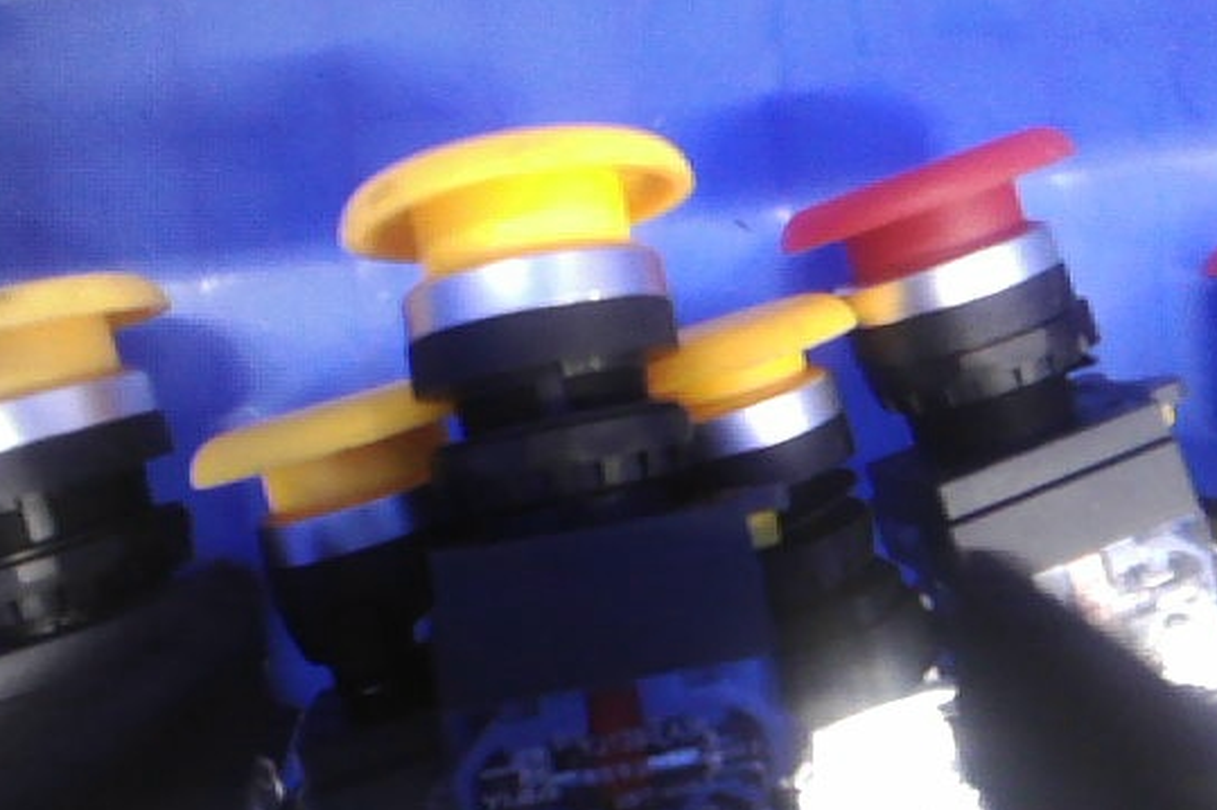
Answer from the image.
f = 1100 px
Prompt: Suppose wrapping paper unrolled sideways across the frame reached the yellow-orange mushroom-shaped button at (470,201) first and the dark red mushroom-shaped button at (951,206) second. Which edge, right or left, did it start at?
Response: left

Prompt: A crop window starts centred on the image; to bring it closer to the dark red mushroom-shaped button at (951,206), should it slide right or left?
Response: right

